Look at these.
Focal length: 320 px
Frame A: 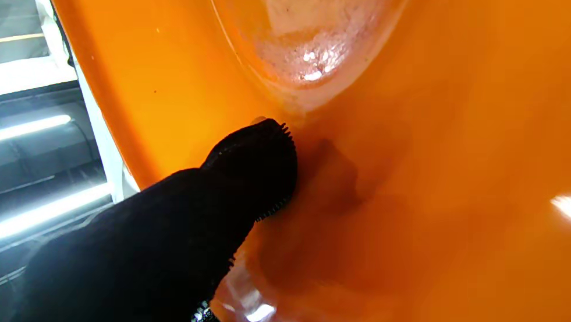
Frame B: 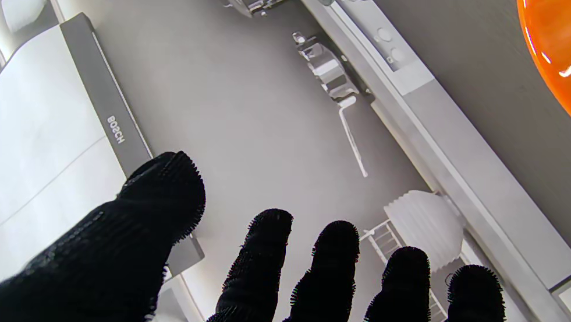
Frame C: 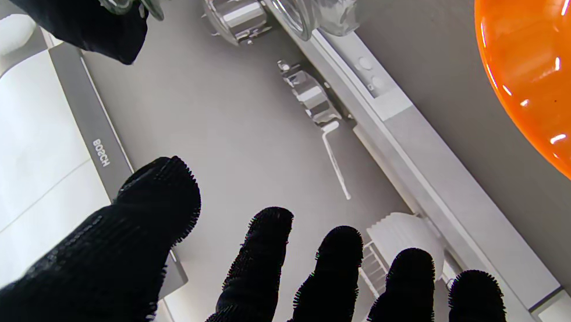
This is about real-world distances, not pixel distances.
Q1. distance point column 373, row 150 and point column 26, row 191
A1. 0.57 m

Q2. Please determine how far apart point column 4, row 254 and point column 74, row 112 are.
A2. 0.26 m

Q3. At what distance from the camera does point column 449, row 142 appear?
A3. 0.46 m

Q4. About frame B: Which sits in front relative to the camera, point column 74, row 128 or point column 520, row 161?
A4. point column 520, row 161

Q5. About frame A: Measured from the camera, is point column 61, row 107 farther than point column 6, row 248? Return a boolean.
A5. true

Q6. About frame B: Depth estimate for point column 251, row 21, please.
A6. 0.56 m

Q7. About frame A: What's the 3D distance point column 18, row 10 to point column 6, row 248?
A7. 1.81 m

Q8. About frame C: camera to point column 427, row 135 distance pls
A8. 0.49 m

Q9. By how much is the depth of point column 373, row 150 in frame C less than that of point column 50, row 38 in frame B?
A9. 0.10 m

